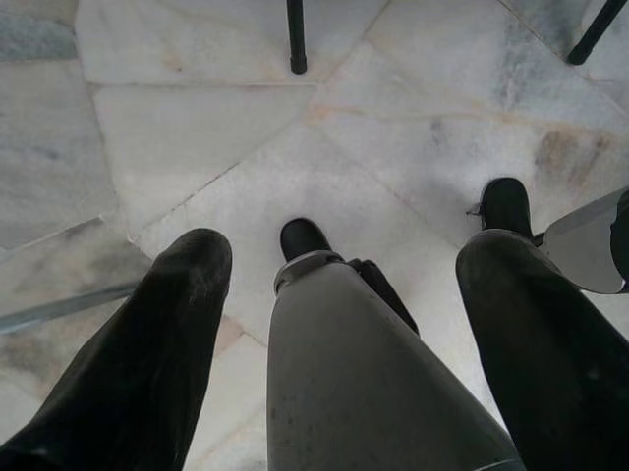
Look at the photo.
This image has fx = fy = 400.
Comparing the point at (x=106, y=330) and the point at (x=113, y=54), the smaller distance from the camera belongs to the point at (x=106, y=330).
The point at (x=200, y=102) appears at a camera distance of 57 cm.
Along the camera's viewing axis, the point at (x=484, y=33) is 57 cm out.
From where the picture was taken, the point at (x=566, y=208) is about 60 cm away.
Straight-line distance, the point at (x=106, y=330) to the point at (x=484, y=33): 65 cm.
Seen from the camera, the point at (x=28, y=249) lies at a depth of 59 cm.
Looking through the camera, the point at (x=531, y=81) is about 58 cm away.
